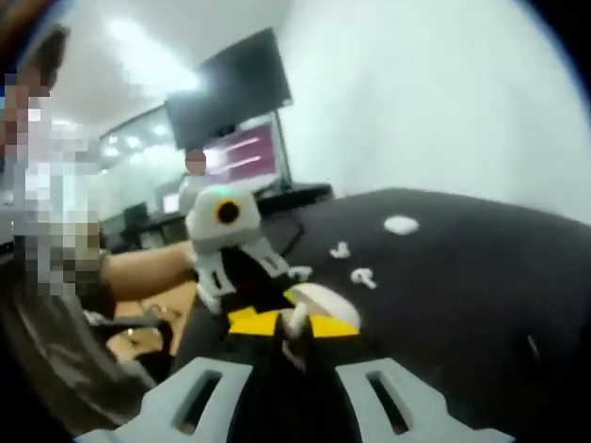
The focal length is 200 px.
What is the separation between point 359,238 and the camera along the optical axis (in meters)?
0.333

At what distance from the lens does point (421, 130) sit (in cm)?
53.8

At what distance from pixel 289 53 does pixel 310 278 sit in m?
1.931

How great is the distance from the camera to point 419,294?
157mm

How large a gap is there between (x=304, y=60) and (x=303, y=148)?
0.815 m

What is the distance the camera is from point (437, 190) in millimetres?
555

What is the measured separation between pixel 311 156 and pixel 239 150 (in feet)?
3.177

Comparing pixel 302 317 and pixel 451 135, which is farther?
pixel 451 135

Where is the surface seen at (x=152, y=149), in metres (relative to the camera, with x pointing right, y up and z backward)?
(-2.068, 1.057, -2.228)

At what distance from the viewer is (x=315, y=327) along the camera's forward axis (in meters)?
0.094

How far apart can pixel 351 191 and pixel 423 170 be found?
58.5 centimetres

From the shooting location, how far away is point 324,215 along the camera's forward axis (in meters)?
0.538

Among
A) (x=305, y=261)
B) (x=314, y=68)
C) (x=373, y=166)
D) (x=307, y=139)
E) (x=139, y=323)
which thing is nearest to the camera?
(x=305, y=261)

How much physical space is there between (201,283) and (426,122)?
0.730m

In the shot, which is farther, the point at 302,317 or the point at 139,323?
the point at 139,323

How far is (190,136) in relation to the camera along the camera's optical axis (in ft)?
2.644

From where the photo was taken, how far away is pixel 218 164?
0.832 meters

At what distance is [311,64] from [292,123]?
823mm

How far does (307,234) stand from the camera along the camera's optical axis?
0.413 meters

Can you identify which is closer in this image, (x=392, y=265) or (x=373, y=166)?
(x=392, y=265)

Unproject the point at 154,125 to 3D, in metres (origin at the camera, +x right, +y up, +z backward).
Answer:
(-2.065, 1.417, -2.154)

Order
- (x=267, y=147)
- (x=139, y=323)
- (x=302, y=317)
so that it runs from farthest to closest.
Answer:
(x=267, y=147), (x=139, y=323), (x=302, y=317)

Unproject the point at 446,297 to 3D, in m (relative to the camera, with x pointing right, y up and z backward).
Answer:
(0.142, -0.071, -0.138)
